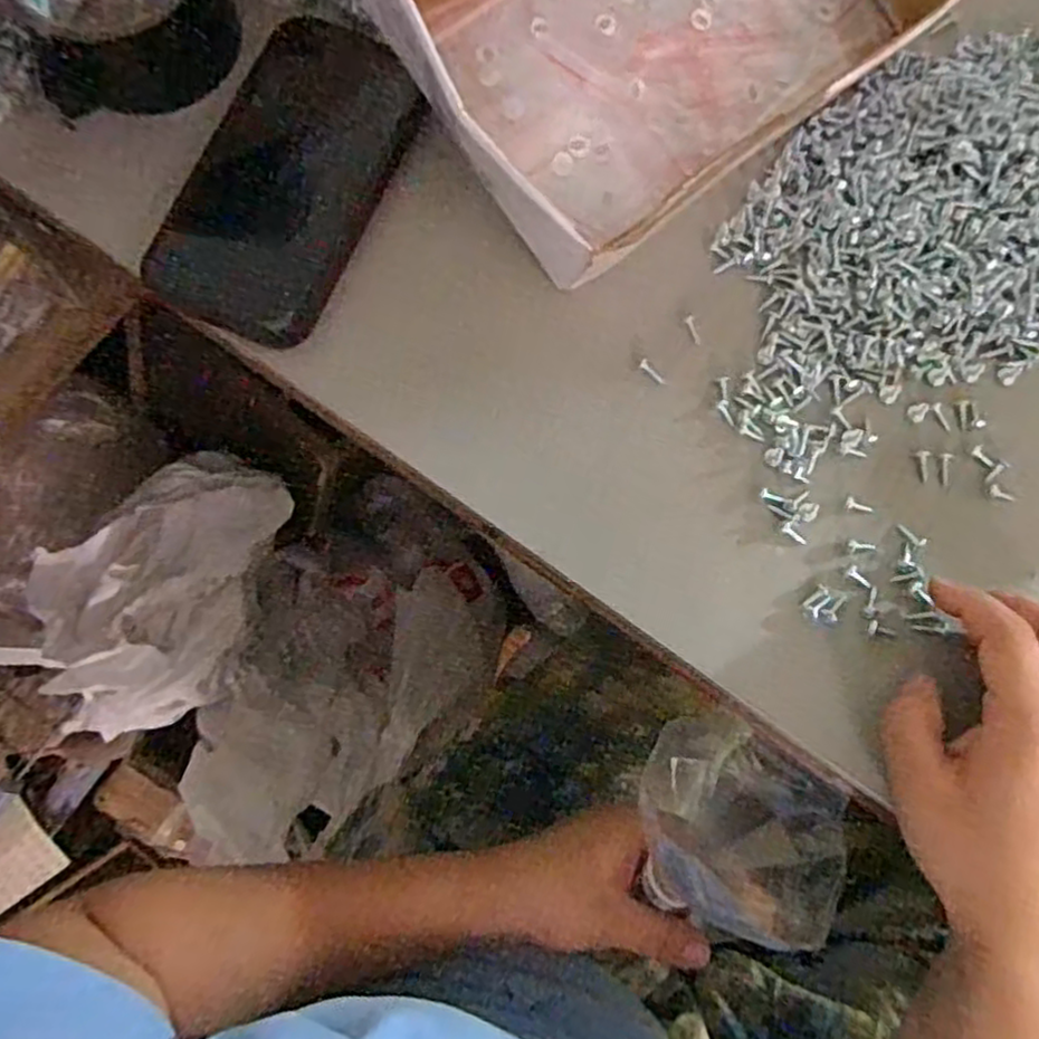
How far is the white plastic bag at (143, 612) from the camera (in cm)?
65.1
